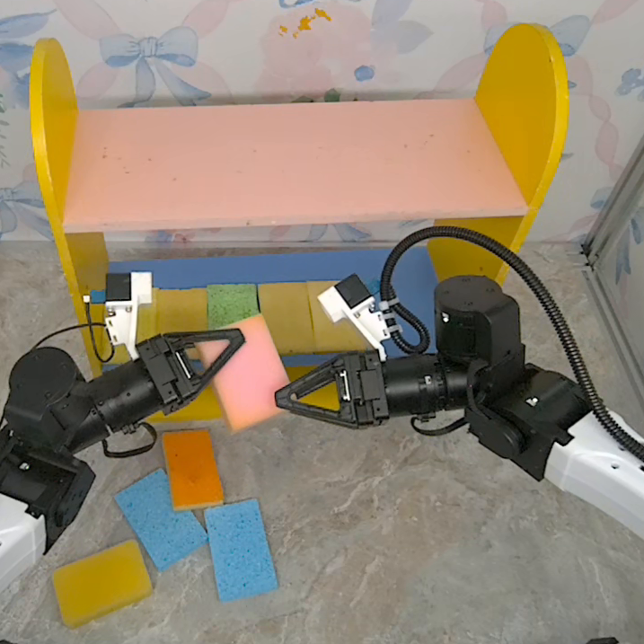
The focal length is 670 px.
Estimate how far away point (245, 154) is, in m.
0.759
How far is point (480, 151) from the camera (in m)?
0.769
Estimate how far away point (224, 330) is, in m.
0.666
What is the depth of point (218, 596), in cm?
83.6
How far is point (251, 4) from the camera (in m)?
0.929
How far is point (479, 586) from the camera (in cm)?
85.7
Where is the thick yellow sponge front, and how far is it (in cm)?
(92, 586), 84.2 cm
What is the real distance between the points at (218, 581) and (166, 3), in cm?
77.6
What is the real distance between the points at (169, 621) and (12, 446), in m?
0.358
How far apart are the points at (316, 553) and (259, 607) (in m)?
0.103
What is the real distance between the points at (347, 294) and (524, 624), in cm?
50.2
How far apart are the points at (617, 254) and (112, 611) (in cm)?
104.3
